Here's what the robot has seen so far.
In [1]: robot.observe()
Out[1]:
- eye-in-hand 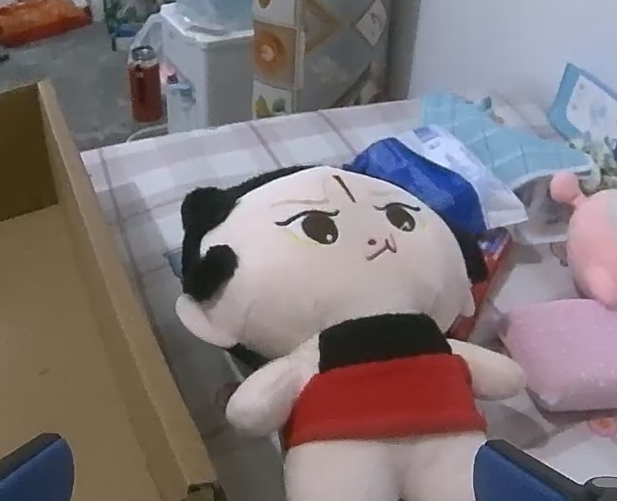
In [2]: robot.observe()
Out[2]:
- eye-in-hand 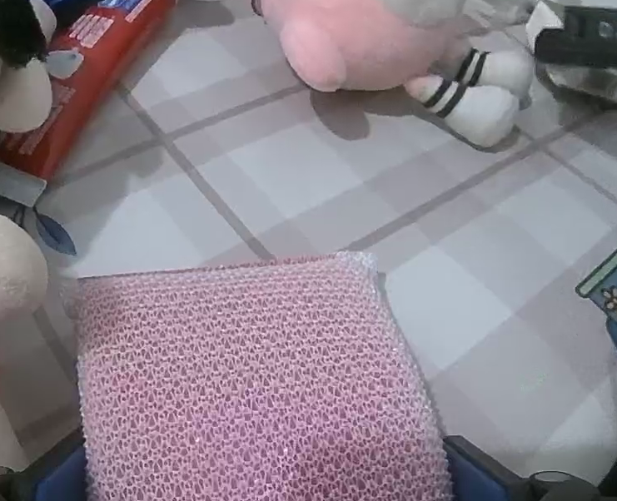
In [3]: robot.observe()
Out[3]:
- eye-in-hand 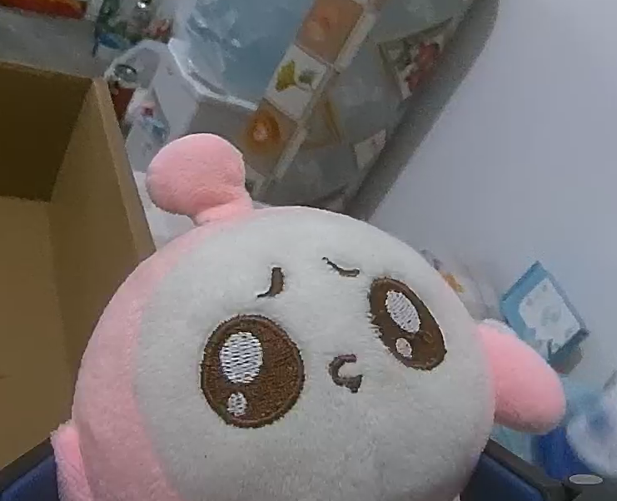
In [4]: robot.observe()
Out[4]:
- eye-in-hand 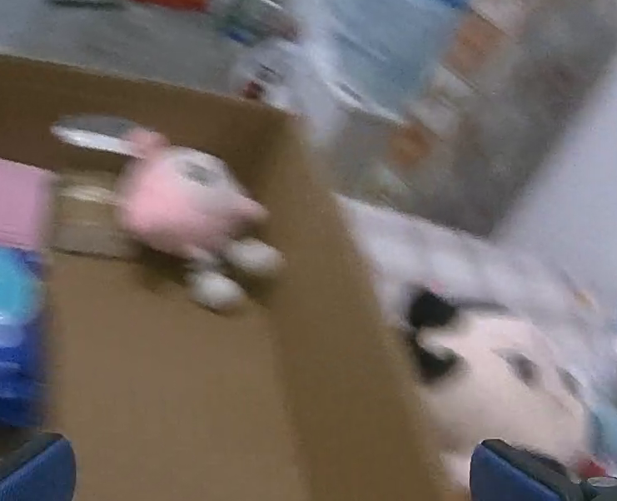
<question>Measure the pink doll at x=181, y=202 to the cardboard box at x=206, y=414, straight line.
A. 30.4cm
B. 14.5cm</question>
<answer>B</answer>
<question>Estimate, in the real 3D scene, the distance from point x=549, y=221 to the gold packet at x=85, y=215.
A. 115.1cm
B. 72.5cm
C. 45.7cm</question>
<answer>B</answer>
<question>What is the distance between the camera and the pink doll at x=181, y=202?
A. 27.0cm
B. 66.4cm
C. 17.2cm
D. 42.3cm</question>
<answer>D</answer>
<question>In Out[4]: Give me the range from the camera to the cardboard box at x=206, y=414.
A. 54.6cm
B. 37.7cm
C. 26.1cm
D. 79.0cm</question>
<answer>B</answer>
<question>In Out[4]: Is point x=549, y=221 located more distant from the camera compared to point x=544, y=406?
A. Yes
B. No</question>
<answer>A</answer>
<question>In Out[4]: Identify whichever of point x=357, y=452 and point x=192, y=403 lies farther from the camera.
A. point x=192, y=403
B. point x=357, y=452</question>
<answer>A</answer>
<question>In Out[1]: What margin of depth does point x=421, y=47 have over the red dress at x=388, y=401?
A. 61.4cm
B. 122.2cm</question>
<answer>A</answer>
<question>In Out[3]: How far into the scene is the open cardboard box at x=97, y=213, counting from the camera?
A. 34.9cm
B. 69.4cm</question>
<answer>A</answer>
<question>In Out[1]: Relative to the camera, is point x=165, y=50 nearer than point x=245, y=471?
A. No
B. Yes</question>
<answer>A</answer>
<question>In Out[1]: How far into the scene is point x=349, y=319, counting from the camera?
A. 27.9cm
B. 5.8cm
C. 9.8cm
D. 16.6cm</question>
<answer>A</answer>
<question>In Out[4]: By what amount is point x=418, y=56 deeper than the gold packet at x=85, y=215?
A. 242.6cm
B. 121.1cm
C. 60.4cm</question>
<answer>C</answer>
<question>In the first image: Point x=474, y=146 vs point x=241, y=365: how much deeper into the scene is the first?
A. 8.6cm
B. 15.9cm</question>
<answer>B</answer>
